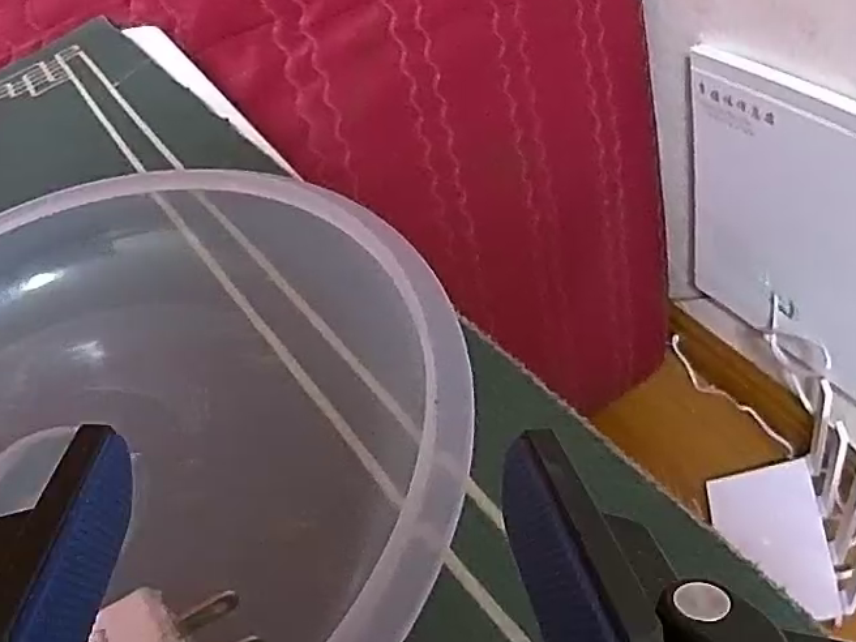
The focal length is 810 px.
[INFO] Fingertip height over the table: 5.4 cm
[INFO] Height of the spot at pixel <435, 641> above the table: 0.0 cm
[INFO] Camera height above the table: 15.5 cm
